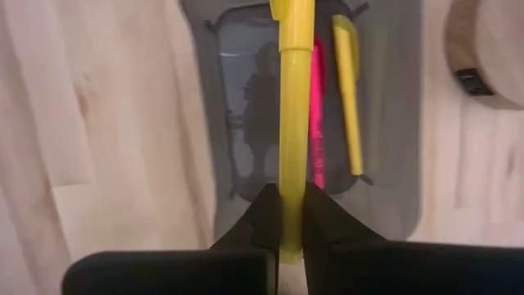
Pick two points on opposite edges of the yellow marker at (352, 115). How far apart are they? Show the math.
True size ~ 13.9 cm
Edge pixels: (343, 16), (359, 176)
Apparent size = sqrt((359 - 343)**2 + (176 - 16)**2) = 161 px
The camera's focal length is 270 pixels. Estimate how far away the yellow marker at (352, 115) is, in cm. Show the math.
Depth = focal length * true size / apparent size = 270 * 13.9 / 161 = 23.3 cm
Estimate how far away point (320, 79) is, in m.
0.227
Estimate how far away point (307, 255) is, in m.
0.079
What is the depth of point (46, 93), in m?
0.235
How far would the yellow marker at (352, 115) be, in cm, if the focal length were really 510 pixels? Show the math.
Depth = focal length * true size / apparent size = 510 * 13.9 / 161 = 44.0 cm
